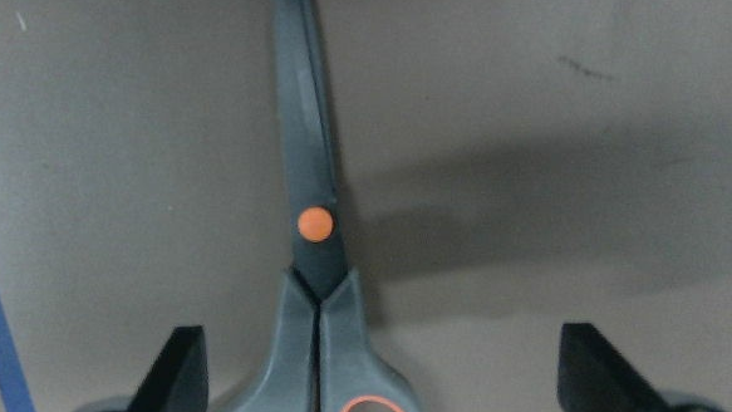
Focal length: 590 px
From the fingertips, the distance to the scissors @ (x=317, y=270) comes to 1.1 inches.
